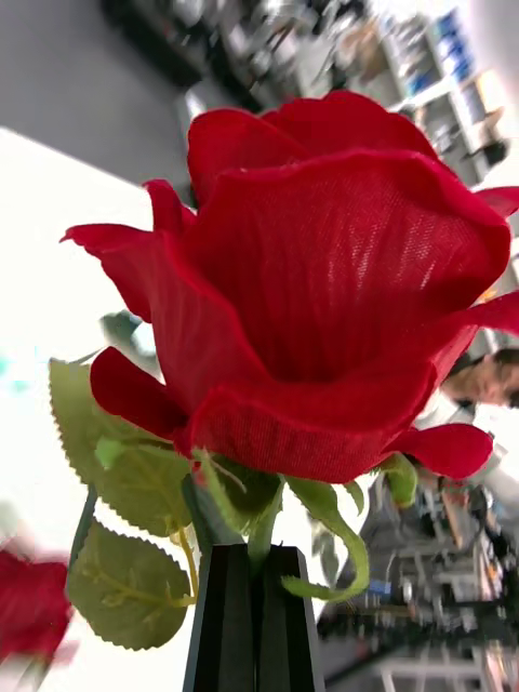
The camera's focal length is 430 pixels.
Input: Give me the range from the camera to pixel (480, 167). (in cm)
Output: Looks like 464.8 cm.
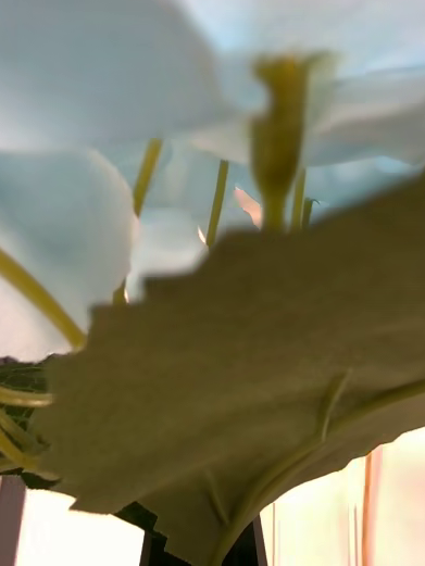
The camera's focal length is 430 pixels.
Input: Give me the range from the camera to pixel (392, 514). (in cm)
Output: Looks like 26.0 cm.
